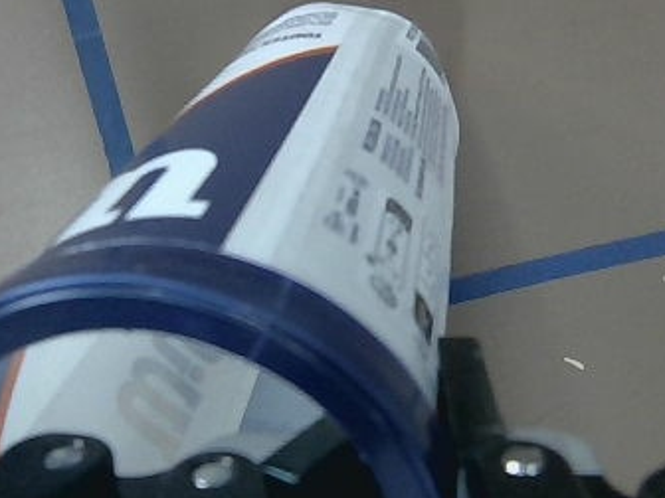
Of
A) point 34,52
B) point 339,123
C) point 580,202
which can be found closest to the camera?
point 339,123

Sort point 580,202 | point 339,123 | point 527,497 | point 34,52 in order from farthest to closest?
1. point 580,202
2. point 34,52
3. point 339,123
4. point 527,497

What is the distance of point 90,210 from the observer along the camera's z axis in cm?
15.0

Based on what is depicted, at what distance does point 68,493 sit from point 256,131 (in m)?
0.079

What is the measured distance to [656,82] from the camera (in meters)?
0.321

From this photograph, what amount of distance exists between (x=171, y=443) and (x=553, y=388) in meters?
0.209

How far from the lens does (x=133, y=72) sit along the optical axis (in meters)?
0.312

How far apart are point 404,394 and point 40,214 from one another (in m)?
0.235

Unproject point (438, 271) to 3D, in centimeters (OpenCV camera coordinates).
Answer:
(2.0, 0.4, 17.2)

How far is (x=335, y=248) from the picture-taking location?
138mm

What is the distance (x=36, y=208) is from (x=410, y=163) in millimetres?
184

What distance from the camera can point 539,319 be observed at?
350mm

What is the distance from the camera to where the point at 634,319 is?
352 mm

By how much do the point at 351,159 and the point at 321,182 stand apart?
16mm

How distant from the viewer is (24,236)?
1.085 ft

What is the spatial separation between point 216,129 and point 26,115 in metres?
0.167

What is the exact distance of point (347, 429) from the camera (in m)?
0.122

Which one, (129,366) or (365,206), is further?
(129,366)

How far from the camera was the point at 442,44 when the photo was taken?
314 millimetres

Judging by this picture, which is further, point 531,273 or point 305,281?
point 531,273

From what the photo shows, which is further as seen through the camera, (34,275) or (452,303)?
(452,303)

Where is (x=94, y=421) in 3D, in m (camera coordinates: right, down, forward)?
(-0.043, 0.031, 0.172)

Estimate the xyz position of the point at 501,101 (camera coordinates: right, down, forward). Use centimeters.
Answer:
(6.0, -5.2, 32.1)
